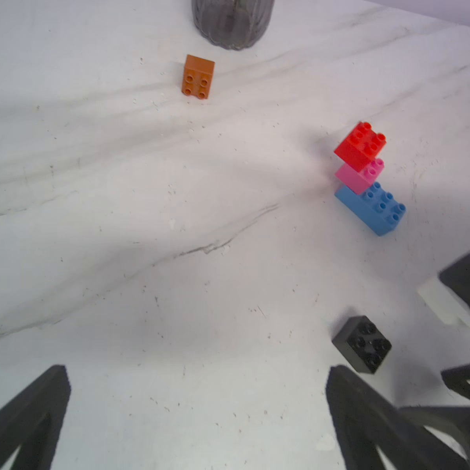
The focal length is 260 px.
Q: Which side edge of the image is the orange brick @ (x=198, y=67) not nearer to than the blue brick @ (x=376, y=208), left or right?
A: right
Q: Swinging the camera to the left, is the blue brick @ (x=376, y=208) lost from view later or earlier than the middle of the current shot?
A: earlier
Q: To set a cup at the far right of the pair in the image, next to which object should it go, the orange brick @ (x=198, y=67) or the pink brick @ (x=357, y=180)?
A: the pink brick
Q: If the image were flipped top to bottom before planning, on which side, right or left, would the pink brick @ (x=357, y=180) appear?
A: right
Q: Ranked by vertical place in the image, with rank 1 nearest the top edge, which of the orange brick @ (x=198, y=67) or the blue brick @ (x=376, y=208) has the higher-numbered rank?
A: the blue brick
